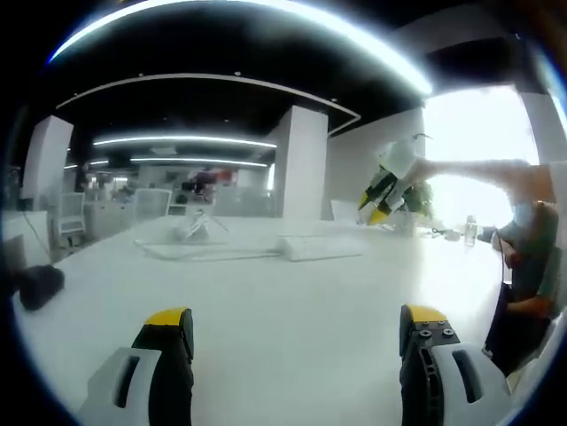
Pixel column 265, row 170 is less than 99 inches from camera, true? nope
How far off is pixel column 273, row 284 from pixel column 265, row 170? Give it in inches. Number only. 169.6
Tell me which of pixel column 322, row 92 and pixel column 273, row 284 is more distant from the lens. pixel column 322, row 92
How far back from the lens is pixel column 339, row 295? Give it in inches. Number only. 8.9
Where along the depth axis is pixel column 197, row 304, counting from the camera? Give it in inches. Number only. 6.8
